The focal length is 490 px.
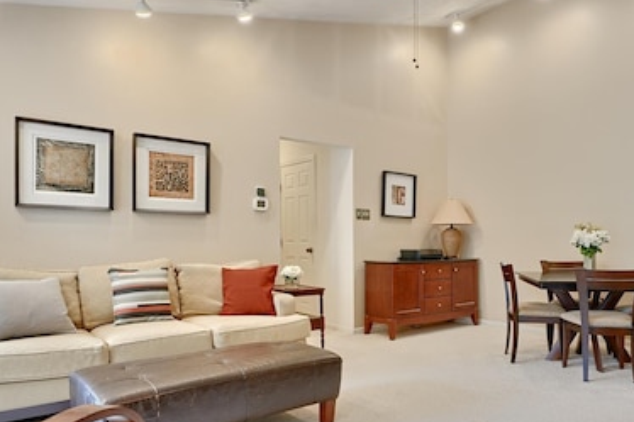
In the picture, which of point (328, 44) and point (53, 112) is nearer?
point (53, 112)

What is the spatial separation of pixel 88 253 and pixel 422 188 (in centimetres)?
383

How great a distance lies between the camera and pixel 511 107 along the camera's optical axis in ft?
18.7

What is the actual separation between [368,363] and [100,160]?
2.76m

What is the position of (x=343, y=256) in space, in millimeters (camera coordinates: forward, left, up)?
(5681, -328, -542)

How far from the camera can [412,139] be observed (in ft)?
20.1

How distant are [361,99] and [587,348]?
3.57m

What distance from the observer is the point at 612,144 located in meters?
4.75

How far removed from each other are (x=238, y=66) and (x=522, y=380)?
3790mm

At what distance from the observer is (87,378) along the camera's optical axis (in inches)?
94.0

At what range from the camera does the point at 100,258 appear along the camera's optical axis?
416 centimetres

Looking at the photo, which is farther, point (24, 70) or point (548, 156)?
point (548, 156)

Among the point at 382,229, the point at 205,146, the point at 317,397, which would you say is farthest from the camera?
the point at 382,229

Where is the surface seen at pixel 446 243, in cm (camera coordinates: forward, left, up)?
(603, -165, -41)

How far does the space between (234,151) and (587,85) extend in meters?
3.71

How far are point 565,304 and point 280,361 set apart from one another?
9.19ft

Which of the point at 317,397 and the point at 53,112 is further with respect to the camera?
the point at 53,112

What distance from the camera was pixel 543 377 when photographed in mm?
3543

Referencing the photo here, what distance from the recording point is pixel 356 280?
5521 mm

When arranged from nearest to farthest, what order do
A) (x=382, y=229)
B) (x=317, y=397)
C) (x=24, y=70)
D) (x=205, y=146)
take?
(x=317, y=397), (x=24, y=70), (x=205, y=146), (x=382, y=229)

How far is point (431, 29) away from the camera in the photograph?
20.6 ft

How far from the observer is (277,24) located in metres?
5.19

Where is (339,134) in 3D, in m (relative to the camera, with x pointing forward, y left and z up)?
(5.54, -0.28, 0.84)
